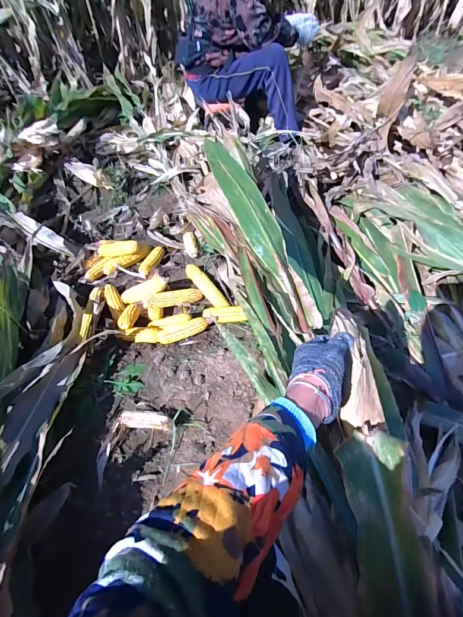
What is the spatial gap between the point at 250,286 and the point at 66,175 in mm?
1465

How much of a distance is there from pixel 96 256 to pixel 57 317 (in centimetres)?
33.5

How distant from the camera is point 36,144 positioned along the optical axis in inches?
69.24

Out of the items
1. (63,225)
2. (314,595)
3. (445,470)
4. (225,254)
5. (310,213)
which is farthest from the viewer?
(63,225)

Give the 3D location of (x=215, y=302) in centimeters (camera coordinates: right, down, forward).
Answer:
(-5.6, -2.0, 117.6)

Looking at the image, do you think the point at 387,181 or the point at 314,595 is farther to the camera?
the point at 387,181

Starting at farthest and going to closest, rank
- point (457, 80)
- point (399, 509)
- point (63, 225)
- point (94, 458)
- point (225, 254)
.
1. point (457, 80)
2. point (63, 225)
3. point (225, 254)
4. point (94, 458)
5. point (399, 509)

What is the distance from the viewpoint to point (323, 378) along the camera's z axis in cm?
39.2

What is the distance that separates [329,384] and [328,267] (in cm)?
77.1

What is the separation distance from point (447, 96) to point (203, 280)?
1779 millimetres

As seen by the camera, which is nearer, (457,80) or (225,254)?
(225,254)

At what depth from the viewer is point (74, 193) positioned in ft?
6.119

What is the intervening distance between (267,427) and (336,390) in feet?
0.354

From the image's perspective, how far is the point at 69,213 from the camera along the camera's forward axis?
1626 mm

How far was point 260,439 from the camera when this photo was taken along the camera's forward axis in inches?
13.05

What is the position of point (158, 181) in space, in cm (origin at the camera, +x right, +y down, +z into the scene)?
(-40.2, -69.6, 181.6)

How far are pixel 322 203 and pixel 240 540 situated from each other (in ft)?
4.079

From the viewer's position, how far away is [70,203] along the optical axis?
1743mm

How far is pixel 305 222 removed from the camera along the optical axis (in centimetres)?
136.3

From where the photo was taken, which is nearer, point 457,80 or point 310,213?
point 310,213

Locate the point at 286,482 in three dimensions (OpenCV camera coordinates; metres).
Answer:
(0.053, 0.169, 0.321)

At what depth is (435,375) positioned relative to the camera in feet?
2.672

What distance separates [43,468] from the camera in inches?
27.75
